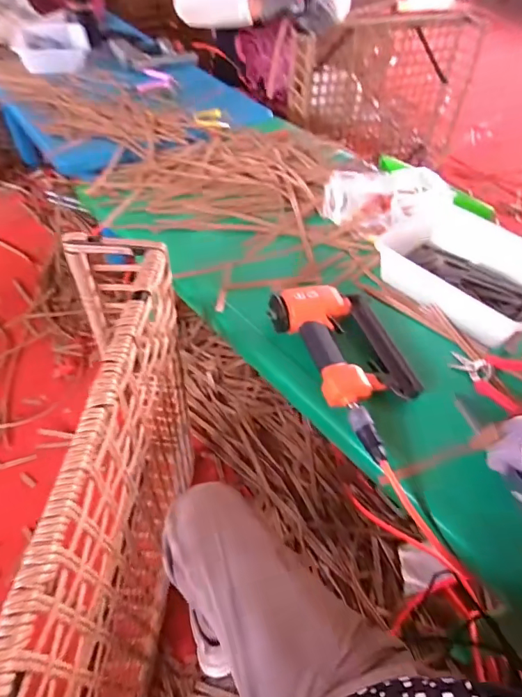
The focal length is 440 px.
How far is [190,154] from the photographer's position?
3.351ft

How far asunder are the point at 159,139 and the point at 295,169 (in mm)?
349

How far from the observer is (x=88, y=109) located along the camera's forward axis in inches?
43.80

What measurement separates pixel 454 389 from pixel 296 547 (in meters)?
0.51

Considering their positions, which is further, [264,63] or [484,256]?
[264,63]

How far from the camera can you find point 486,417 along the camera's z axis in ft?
1.92

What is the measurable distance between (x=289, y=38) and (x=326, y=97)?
227mm

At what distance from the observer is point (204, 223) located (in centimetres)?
84.2

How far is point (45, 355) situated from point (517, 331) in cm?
113.9

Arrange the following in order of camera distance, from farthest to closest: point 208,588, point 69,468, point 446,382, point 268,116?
point 268,116 > point 446,382 > point 208,588 > point 69,468

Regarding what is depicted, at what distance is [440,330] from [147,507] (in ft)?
2.34

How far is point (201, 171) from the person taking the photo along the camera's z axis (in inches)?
38.19

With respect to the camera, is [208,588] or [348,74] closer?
[208,588]

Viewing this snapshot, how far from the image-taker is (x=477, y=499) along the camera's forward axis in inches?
20.84

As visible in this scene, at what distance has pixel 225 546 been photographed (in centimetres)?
52.5

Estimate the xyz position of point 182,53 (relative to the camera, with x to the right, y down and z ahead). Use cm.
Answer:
(-26.4, -98.7, 146.1)

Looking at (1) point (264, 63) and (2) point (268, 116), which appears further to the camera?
(1) point (264, 63)

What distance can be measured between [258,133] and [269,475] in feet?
2.80

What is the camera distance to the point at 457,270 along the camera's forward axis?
0.78m

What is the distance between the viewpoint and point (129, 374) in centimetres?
46.7

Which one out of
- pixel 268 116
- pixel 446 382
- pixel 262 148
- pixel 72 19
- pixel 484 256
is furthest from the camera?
pixel 72 19

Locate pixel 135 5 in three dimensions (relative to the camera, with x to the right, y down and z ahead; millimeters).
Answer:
(-620, -1695, 2157)

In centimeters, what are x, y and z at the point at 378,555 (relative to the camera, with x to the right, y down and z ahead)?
(24.0, 42.3, 90.8)
